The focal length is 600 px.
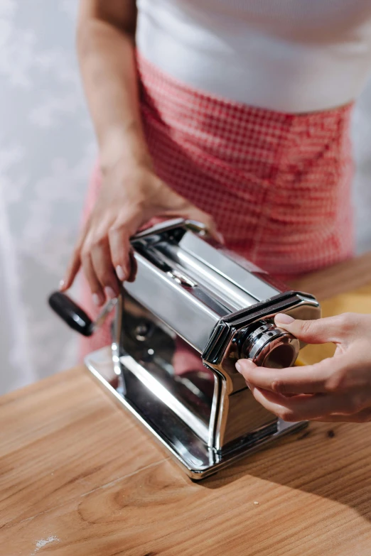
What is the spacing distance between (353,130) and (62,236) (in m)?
1.21

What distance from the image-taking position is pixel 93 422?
69cm

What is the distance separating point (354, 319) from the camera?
1.80 ft

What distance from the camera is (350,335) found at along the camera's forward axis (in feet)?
1.77

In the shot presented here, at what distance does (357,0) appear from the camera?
31.2 inches

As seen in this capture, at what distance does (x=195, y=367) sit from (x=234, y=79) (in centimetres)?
44

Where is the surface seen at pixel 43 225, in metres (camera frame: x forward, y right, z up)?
(1.61, -0.38, 0.14)

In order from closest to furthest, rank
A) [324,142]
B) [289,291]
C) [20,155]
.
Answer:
[289,291] < [324,142] < [20,155]

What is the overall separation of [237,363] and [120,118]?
0.51m

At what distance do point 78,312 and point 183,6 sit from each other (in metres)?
0.47

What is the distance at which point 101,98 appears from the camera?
959 millimetres

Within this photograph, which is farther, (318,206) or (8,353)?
(8,353)

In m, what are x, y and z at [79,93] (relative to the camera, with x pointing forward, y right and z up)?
(1.50, -0.27, 0.46)

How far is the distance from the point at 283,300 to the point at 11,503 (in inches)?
13.1

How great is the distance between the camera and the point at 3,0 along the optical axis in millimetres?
1282

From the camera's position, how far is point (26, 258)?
1628 mm

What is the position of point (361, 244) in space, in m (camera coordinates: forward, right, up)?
(2.56, 0.75, 0.14)

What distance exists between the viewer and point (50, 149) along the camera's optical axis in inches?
60.0

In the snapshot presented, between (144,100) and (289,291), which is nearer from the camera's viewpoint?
(289,291)

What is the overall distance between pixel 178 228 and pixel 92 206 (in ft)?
1.01

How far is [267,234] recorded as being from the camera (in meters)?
0.98

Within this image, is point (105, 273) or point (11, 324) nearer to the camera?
point (105, 273)

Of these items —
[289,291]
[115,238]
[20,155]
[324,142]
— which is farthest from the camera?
[20,155]
